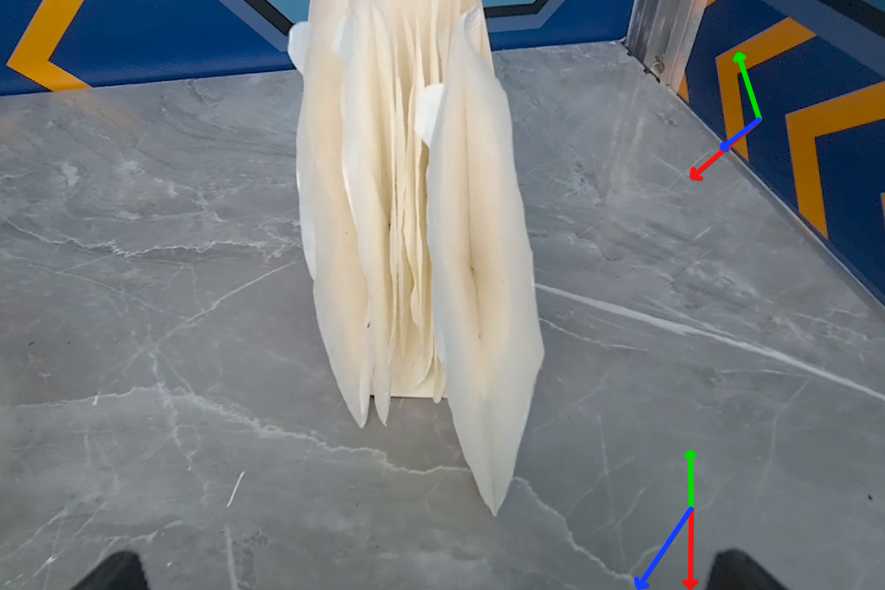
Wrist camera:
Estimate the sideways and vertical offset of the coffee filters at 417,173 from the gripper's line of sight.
0.4 centimeters left; 3.5 centimeters up
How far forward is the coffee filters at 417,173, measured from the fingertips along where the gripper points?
10.3 centimeters
